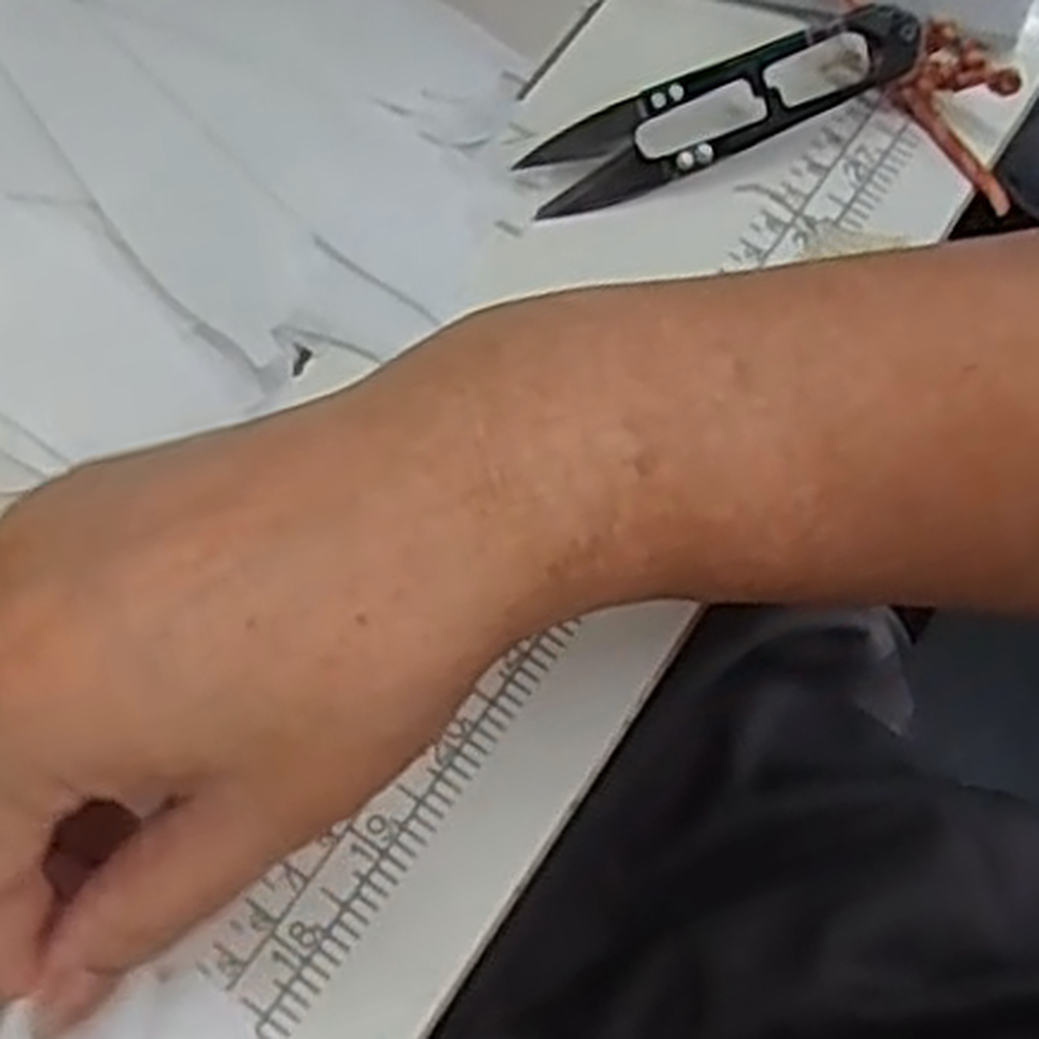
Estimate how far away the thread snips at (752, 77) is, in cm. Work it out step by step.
Endpoints: (541, 206), (925, 41)
True span ≈ 10.2 cm
Apparent span = sqrt((925 - 541)^2 + (206 - 41)^2) = 418 px
Focal length ≈ 1470 px
Distance from the camera = focal length * true span / apparent span = 1470 * 10.2 / 418 = 35.9 cm
